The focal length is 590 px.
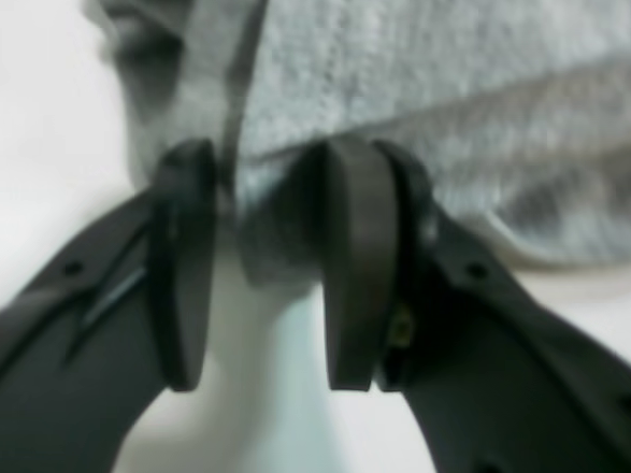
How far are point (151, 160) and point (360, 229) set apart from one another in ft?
0.23

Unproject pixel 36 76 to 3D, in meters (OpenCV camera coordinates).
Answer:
(-0.075, -0.043, 0.151)

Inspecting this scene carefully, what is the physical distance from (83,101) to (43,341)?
98 millimetres

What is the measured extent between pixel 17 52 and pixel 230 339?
99 mm

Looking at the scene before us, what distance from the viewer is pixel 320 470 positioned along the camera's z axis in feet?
0.39

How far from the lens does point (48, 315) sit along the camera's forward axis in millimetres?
69

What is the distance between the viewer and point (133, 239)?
0.09 m

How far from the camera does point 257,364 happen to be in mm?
126

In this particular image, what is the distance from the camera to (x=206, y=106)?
12.3 centimetres

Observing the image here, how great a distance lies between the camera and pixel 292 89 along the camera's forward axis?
0.374 feet

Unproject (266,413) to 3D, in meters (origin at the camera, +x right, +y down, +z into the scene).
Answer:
(-0.011, 0.037, 0.123)

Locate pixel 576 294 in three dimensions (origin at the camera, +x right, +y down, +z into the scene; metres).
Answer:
(0.058, 0.013, 0.134)

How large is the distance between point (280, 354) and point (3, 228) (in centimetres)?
7.2

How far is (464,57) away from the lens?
0.12 m

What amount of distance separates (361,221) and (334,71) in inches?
1.60

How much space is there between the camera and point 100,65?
0.500ft

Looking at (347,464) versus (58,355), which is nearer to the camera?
(58,355)

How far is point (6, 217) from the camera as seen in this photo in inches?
5.35

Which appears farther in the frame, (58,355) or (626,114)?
(626,114)

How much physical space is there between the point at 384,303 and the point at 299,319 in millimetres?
44

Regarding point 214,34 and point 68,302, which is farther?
point 214,34
